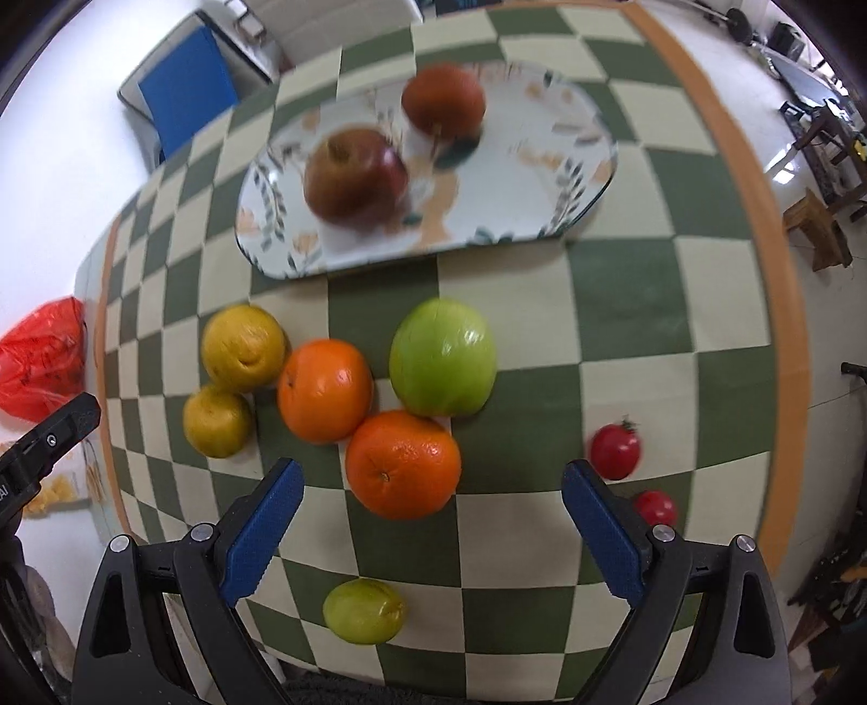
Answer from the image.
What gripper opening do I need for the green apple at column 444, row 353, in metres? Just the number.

0.051

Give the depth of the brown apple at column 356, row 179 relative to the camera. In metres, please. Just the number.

0.150

